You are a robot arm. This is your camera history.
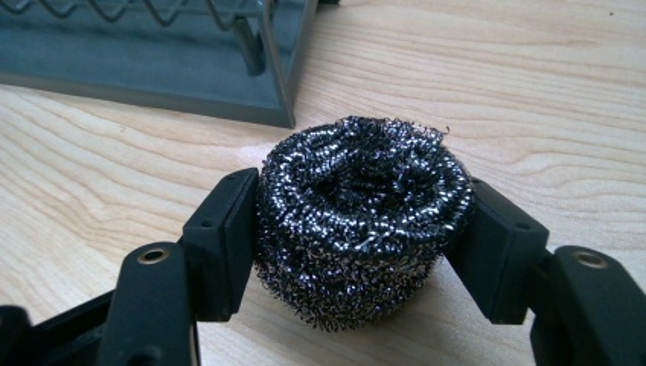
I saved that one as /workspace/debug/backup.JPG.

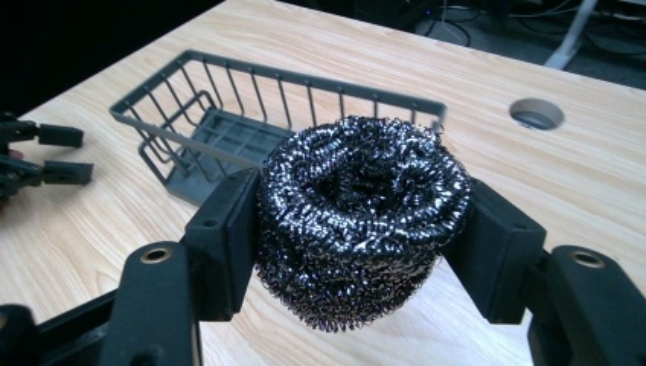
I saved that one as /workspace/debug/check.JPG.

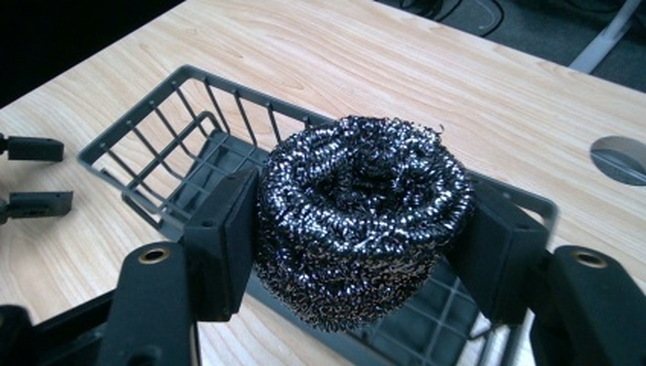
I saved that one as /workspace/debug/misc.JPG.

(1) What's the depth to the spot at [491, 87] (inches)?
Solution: 12.6 in
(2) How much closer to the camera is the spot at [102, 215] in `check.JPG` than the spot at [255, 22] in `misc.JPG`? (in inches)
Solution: 4.2 in
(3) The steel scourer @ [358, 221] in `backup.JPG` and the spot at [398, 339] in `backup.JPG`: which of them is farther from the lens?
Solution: The spot at [398, 339] in `backup.JPG`
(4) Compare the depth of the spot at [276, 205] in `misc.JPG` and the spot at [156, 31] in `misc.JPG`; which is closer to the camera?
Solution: The spot at [276, 205] in `misc.JPG`
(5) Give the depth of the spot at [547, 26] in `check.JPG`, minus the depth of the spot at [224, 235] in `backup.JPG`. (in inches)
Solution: 57.5 in
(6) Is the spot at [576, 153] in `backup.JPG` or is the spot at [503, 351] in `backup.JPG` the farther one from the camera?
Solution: The spot at [576, 153] in `backup.JPG`
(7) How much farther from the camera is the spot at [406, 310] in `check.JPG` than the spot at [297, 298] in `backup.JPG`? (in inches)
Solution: 5.9 in
